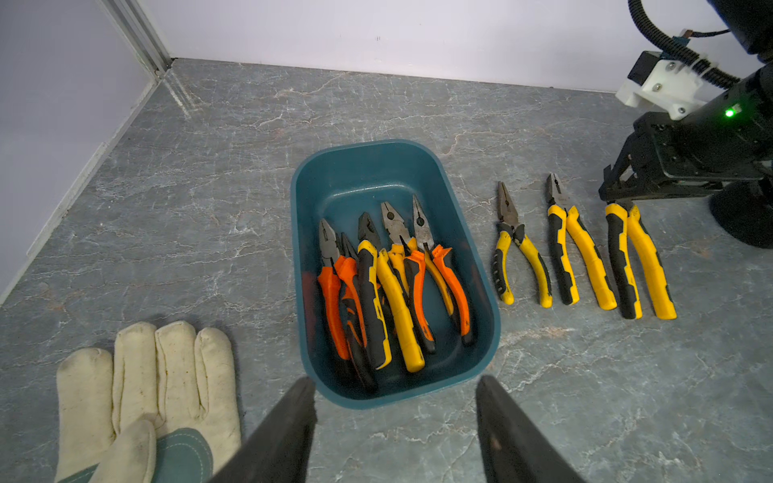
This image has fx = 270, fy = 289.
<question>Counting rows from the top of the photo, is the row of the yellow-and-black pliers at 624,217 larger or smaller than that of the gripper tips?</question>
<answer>smaller</answer>
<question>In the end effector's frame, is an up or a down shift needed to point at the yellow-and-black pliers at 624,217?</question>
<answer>down</answer>
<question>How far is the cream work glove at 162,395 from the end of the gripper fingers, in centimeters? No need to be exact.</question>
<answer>about 26 cm</answer>
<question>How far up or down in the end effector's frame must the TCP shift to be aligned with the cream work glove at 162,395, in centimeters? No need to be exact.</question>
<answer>down 13 cm</answer>
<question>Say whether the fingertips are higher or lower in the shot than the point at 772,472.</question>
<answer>higher</answer>
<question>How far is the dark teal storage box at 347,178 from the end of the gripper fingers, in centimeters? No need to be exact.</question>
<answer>about 28 cm</answer>
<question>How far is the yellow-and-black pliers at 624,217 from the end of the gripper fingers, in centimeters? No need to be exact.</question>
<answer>about 35 cm</answer>
